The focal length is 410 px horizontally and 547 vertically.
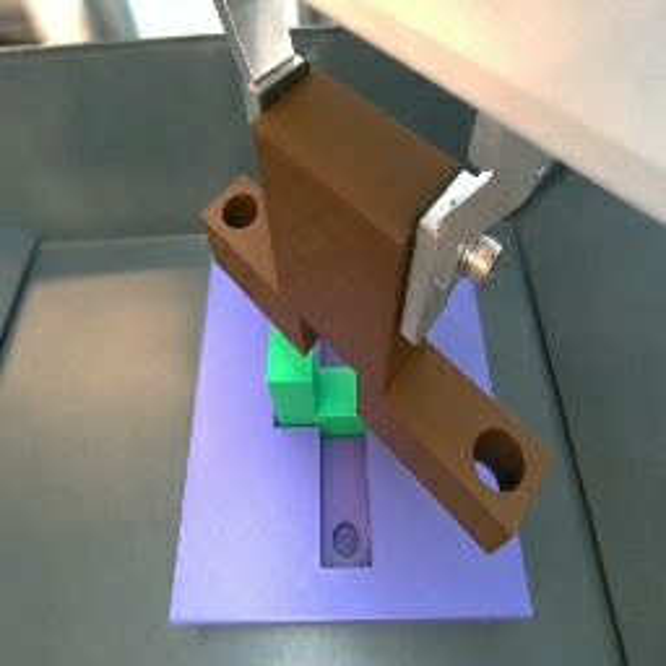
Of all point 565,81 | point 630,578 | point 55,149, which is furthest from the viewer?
point 55,149

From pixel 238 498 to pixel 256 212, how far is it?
0.153 meters

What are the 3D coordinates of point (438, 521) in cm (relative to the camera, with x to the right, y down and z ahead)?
(7.6, 9.6, 27.3)

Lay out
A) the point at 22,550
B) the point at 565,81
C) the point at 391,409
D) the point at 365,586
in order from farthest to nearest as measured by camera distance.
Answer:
1. the point at 22,550
2. the point at 365,586
3. the point at 391,409
4. the point at 565,81

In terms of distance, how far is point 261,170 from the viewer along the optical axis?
0.139 meters

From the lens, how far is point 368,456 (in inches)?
11.53

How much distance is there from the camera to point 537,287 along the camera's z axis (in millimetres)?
395

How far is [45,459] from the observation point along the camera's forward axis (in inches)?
13.96

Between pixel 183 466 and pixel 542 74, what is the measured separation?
34.6 centimetres

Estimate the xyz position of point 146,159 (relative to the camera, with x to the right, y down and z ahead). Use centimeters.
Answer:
(-17.7, -12.8, 40.0)

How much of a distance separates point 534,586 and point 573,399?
121mm

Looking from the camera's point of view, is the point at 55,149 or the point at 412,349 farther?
the point at 55,149

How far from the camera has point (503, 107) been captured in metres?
0.069

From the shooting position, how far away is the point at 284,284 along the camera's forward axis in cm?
17.5

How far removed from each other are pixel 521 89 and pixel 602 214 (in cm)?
36.9

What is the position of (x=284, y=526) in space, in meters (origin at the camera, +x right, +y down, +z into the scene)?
(-0.028, 0.099, 0.276)

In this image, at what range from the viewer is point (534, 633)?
11.48 inches

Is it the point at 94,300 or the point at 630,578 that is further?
the point at 94,300

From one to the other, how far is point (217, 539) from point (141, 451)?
0.122 meters

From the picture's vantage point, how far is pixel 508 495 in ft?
0.488

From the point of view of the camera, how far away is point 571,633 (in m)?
0.291

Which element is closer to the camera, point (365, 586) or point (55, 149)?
point (365, 586)

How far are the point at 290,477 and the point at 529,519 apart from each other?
0.194 meters
